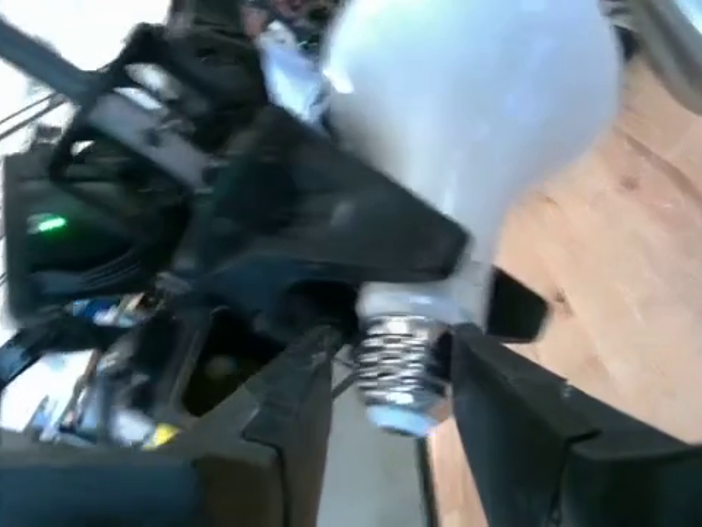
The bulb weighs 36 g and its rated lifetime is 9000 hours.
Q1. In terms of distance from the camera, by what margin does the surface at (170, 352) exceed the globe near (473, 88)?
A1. Roughly 4.9 cm.

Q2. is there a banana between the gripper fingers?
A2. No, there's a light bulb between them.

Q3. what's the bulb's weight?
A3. 36 g

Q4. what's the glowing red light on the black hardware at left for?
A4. It's green, purpose unclear

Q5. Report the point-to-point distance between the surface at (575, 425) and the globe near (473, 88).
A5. About 8.4 cm.

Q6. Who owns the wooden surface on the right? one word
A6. Unknown

